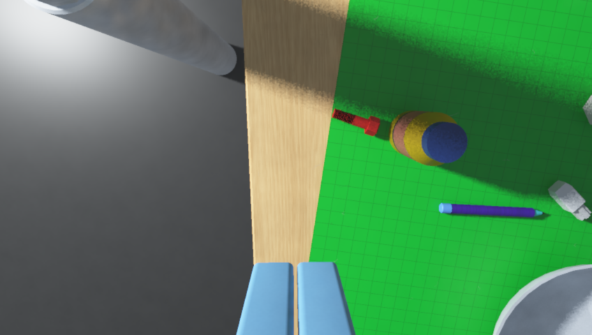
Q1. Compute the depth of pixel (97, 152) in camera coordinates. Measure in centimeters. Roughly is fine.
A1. It's about 114 centimeters away.

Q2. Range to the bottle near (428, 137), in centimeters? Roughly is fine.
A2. Roughly 29 centimeters from the viewpoint.

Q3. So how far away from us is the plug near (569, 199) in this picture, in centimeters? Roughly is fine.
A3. The plug near (569, 199) sits about 38 centimeters away.

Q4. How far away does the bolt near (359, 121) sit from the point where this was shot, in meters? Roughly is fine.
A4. The bolt near (359, 121) sits about 0.37 meters away.

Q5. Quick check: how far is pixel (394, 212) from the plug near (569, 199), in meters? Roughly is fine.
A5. Looks like 0.16 meters.

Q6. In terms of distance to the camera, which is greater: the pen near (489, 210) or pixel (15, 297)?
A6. Pixel (15, 297) is the more distant one.

